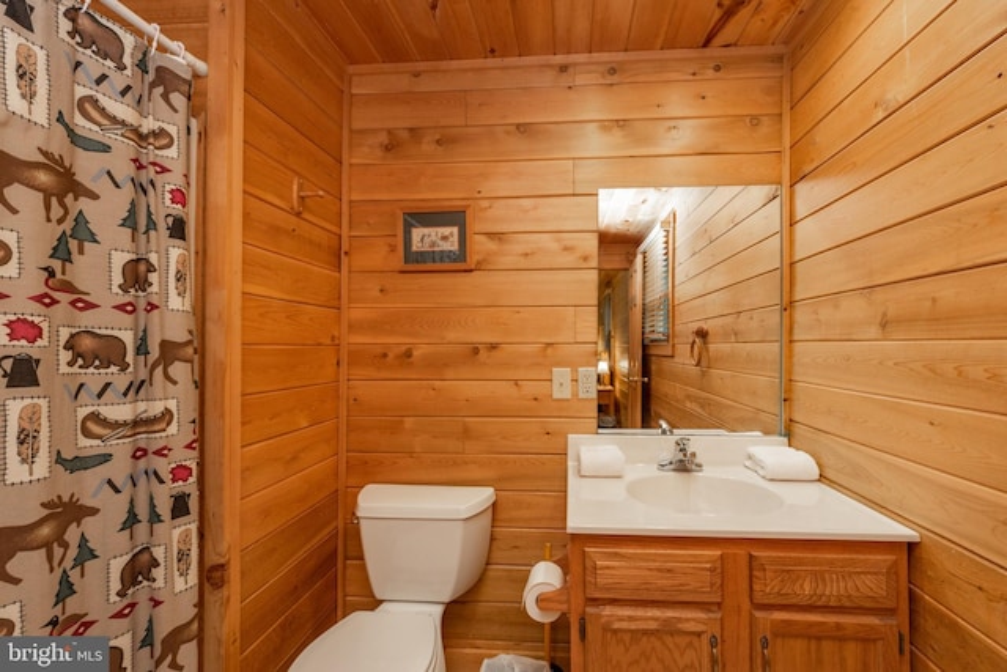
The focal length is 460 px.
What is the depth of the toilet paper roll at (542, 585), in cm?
132.0
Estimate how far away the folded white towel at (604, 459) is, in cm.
156.2
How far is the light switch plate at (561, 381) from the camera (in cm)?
177.5
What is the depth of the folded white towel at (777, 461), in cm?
149.2
